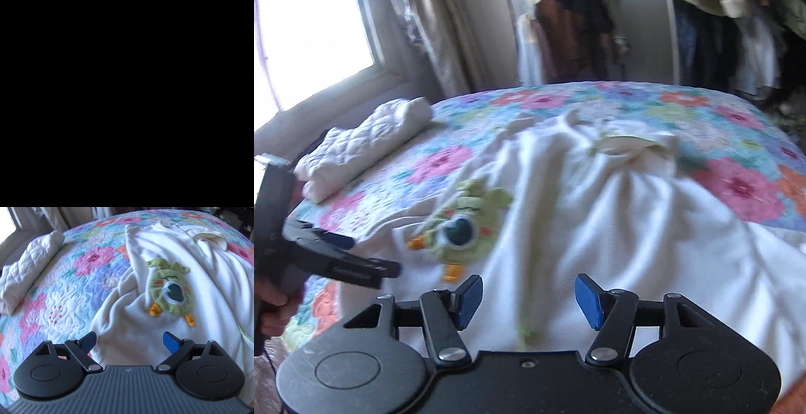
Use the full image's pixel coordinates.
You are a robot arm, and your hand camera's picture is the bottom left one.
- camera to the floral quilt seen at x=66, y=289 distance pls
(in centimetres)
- The floral quilt seen at x=66, y=289 sits about 30.5 cm away.
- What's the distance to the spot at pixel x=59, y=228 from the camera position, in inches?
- Depth: 35.9 in.
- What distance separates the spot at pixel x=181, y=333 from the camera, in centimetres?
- 17.9 cm, roughly.
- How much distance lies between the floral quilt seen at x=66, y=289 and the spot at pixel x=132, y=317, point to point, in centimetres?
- Somewhere around 22.9 cm.
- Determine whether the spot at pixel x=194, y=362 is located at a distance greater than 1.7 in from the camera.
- Yes.
